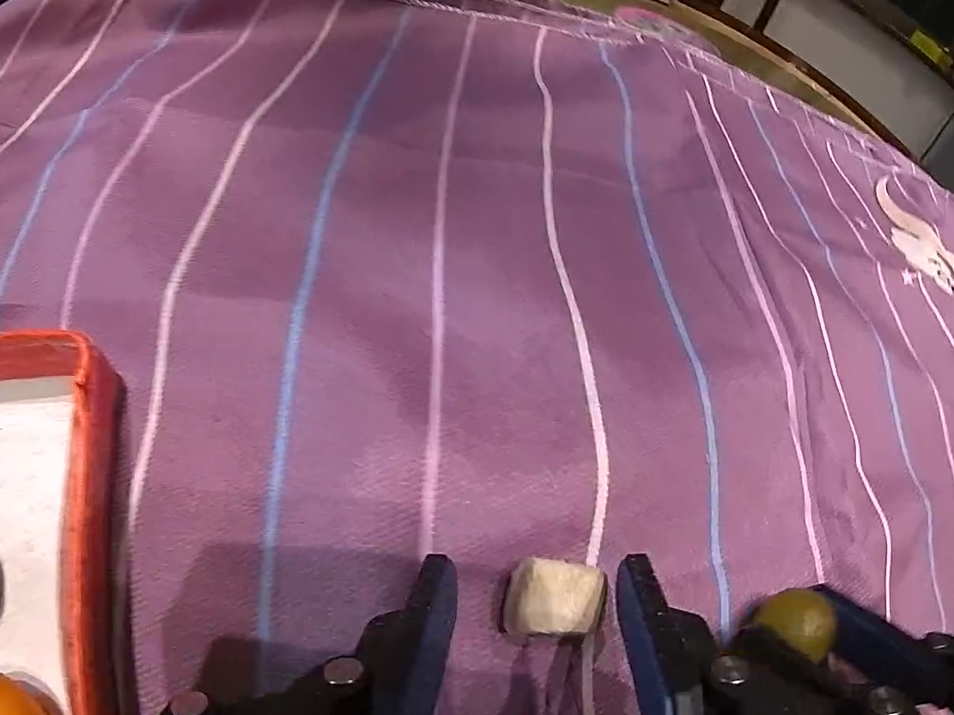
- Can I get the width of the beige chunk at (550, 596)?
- About 23 mm.
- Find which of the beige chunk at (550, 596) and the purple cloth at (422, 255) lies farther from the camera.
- The purple cloth.
